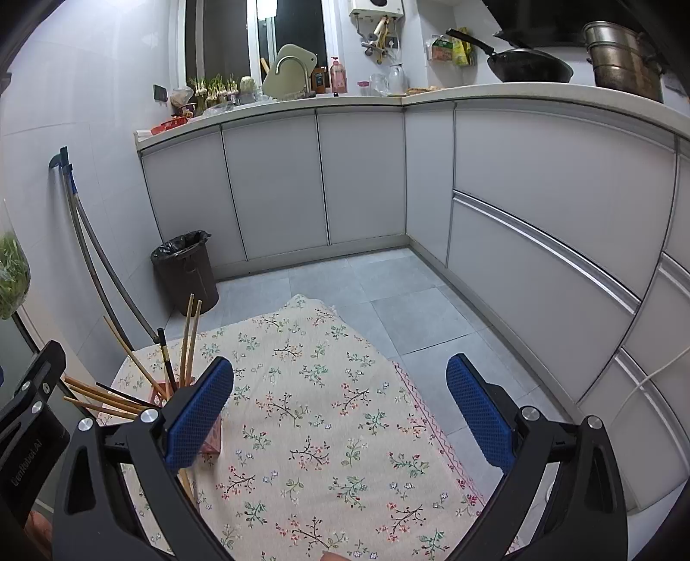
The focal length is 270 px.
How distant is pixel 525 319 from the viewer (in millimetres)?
626

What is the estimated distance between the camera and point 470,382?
8.6 centimetres

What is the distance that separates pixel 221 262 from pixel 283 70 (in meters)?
1.068

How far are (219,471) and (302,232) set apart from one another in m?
1.066

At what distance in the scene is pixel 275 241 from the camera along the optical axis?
120.5 centimetres

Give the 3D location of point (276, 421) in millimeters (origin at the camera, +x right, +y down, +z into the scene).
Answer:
(-95, 203, 350)

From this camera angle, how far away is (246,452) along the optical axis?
304mm

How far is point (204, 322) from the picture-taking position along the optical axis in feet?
3.238

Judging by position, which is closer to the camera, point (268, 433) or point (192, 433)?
point (192, 433)

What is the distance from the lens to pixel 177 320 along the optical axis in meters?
1.001

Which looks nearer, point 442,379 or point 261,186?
point 442,379

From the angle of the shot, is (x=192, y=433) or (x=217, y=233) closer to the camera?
(x=192, y=433)

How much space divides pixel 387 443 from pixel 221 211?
1.100m

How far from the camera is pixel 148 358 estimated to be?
1.490 ft

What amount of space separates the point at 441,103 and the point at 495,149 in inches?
12.62

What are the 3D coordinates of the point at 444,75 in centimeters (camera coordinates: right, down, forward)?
(60.5, -121.8, 109.5)

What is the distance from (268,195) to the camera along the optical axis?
108.4 cm

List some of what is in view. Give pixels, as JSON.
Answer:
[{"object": "chopsticks", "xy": [185, 340]}, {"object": "holder", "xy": [214, 436]}]
